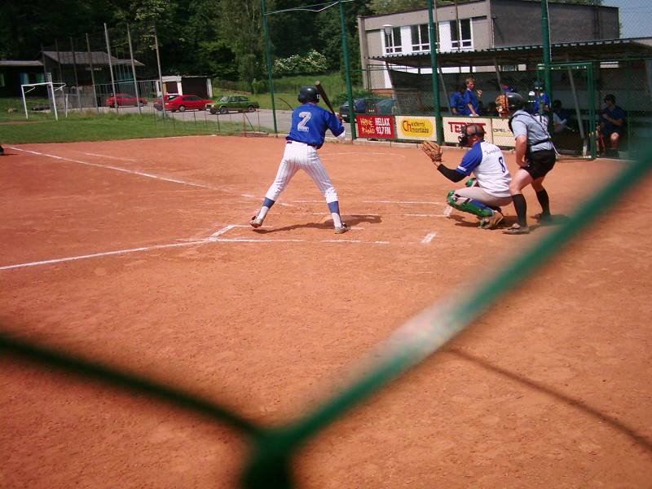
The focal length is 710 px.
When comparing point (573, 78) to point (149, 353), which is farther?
point (573, 78)

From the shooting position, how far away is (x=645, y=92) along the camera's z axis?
17906 mm

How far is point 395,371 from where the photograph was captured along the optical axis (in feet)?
5.69

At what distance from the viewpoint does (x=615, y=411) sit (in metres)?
4.60

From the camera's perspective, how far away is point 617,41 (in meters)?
18.6

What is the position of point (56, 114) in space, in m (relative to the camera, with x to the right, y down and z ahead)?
(-17.59, -8.49, 46.38)

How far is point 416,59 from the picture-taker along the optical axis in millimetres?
30406

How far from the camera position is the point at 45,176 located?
59.4 feet

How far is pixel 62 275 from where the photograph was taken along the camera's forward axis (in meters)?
8.59

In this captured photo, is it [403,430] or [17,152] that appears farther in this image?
[17,152]

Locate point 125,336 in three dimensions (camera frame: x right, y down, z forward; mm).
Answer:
(-1805, 827, 6406)

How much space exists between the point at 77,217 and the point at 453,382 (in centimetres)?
896

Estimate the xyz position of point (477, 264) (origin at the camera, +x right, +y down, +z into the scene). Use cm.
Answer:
(176, 23, 827)

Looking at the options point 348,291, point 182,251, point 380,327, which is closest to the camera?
point 380,327

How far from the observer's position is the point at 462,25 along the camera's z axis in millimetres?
51156

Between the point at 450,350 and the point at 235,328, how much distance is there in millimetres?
2020

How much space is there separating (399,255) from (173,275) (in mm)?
2783

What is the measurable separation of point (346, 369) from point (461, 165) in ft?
17.6

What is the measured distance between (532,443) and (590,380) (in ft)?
3.60

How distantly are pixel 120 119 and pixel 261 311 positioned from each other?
39.4 meters

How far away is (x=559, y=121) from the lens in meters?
18.0

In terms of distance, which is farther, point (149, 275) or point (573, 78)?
point (573, 78)

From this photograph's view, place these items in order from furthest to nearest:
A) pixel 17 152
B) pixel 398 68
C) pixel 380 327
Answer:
pixel 398 68, pixel 17 152, pixel 380 327
